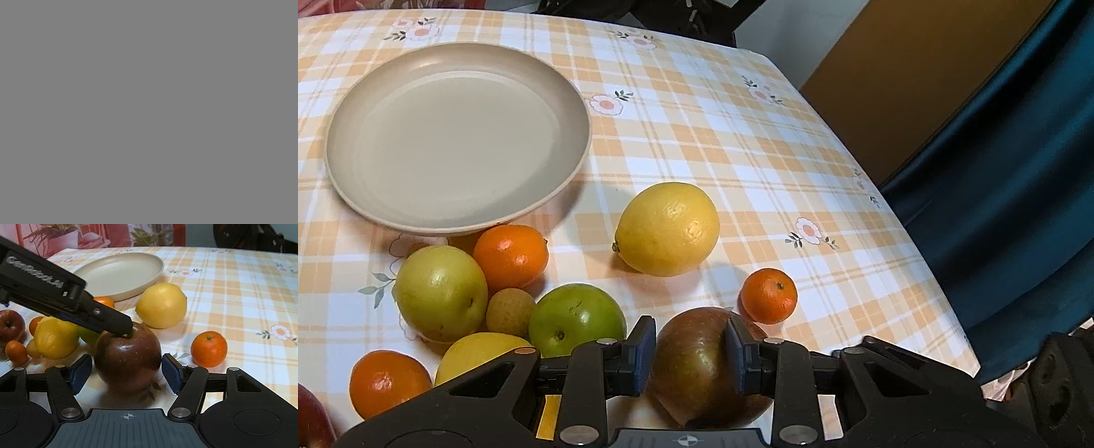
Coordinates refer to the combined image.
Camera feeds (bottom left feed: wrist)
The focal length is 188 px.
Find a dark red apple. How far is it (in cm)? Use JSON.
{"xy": [127, 358], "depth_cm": 12.6}
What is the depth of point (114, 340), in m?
0.133
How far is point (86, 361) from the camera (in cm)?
12.3
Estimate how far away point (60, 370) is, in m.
0.094
